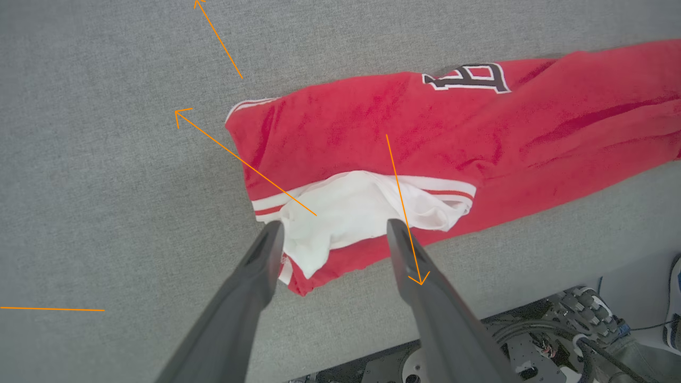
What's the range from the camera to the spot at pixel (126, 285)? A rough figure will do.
Its depth is about 19 cm.
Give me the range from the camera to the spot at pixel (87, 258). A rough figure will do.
I'd estimate 19 cm.
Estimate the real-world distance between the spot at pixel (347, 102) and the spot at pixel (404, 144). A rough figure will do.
Looks like 5 cm.
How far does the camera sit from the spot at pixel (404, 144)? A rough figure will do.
That's 18 cm.
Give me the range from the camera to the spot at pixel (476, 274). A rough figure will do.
Roughly 23 cm.
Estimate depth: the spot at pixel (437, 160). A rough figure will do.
Estimated at 19 cm.
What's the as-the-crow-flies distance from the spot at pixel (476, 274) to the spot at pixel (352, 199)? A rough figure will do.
I get 15 cm.
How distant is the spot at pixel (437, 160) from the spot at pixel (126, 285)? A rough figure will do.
Estimated: 25 cm.
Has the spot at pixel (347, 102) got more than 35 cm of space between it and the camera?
No
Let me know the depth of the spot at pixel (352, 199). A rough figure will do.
About 17 cm from the camera.
